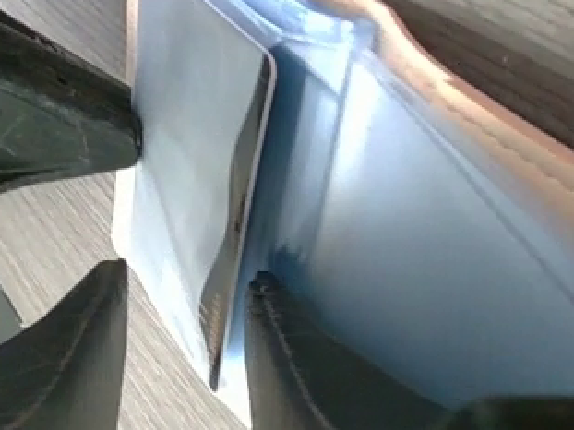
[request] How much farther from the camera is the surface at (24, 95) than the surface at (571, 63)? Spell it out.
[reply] two inches
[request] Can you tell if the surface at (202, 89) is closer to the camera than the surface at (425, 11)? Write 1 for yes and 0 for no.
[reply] 0
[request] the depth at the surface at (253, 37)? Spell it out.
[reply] five inches
